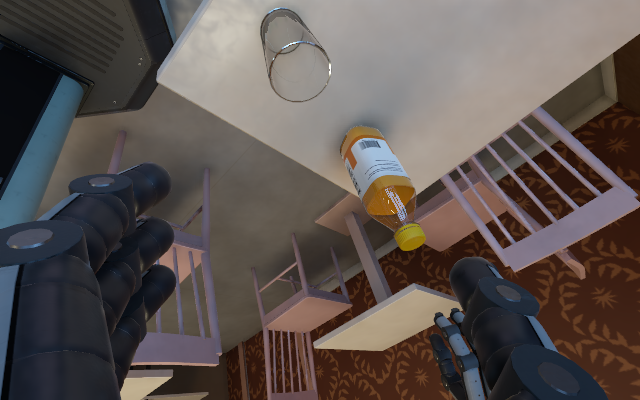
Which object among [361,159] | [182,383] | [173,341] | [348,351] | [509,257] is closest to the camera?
[361,159]

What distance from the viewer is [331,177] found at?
26.22 inches

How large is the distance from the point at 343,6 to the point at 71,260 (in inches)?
17.94

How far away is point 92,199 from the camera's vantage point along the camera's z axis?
0.280 ft

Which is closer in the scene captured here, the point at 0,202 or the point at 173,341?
the point at 0,202

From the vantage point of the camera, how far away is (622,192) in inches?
35.69

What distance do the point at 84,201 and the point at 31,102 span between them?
87.8 cm

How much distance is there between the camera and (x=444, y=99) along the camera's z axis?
587mm

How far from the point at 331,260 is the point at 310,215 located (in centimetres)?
64.2

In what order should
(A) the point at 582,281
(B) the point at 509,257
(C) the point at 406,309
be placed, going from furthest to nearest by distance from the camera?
1. (A) the point at 582,281
2. (C) the point at 406,309
3. (B) the point at 509,257

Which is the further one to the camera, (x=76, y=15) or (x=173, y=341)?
(x=173, y=341)

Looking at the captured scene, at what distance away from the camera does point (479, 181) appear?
53.80 inches

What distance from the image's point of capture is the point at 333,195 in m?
1.908

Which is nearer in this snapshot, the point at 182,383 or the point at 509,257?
the point at 509,257

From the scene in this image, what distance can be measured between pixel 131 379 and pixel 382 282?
1.192m

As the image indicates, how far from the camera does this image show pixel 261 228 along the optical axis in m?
1.969

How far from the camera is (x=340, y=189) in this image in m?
1.883

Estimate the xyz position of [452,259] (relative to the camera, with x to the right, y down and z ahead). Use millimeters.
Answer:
(880, 395, 2132)

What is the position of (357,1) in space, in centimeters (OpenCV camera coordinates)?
(4.9, -26.2, 42.3)

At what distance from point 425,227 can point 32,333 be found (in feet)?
5.235

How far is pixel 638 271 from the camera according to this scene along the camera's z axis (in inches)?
59.87

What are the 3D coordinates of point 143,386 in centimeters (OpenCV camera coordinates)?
(-72.8, 76.9, 132.4)

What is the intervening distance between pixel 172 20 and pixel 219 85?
78.3 centimetres
